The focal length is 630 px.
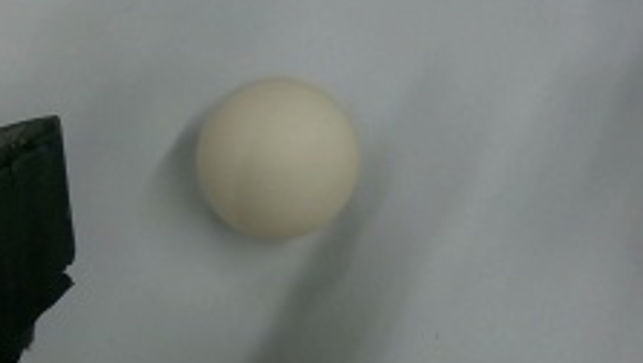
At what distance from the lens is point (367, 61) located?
0.618 feet

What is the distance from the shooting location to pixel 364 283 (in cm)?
17.2

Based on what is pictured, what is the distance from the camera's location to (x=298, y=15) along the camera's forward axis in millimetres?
189

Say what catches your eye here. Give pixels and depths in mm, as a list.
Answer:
- white ball [275, 159]: 138 mm

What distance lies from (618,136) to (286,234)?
112mm

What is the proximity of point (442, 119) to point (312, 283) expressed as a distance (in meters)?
0.06

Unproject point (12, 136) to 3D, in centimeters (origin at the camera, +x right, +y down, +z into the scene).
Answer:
(-4.1, -0.6, 8.1)

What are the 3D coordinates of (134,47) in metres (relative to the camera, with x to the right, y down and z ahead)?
(-0.055, -0.039, 0.180)

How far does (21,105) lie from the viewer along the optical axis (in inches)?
6.76

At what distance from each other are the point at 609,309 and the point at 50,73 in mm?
171

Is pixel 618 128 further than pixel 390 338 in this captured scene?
Yes

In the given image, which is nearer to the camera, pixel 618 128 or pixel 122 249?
pixel 122 249

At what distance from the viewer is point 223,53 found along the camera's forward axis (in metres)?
0.18

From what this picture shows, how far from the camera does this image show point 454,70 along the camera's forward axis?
19.1 centimetres

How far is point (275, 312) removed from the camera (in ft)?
0.55

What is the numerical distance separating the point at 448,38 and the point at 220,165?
9.1 cm

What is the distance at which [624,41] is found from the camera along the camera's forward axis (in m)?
0.20
